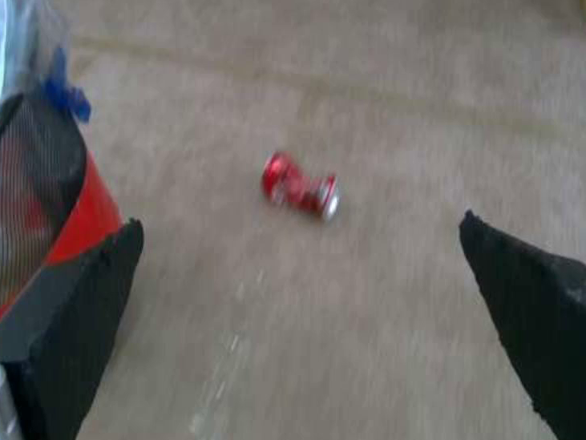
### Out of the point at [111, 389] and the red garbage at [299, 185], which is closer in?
The point at [111, 389]

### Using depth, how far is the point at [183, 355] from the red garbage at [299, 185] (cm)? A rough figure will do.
25 centimetres

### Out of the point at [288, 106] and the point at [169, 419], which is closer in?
The point at [169, 419]

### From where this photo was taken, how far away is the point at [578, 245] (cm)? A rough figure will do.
58 centimetres

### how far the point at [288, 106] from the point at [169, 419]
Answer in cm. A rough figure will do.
49 centimetres

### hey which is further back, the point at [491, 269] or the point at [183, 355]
The point at [183, 355]

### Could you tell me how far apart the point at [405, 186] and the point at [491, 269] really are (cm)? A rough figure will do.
56 centimetres

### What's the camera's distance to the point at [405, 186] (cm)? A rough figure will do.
65 centimetres

